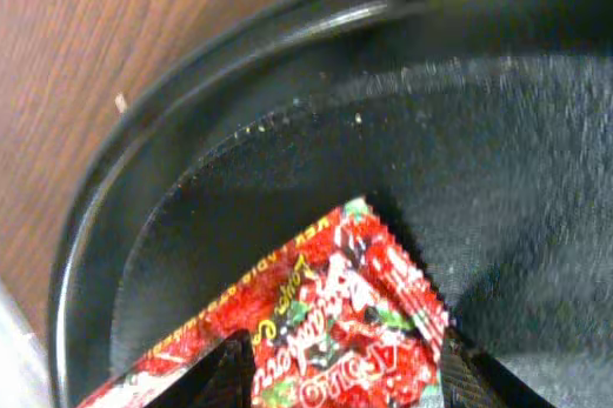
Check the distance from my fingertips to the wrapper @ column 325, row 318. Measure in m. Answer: about 0.01 m
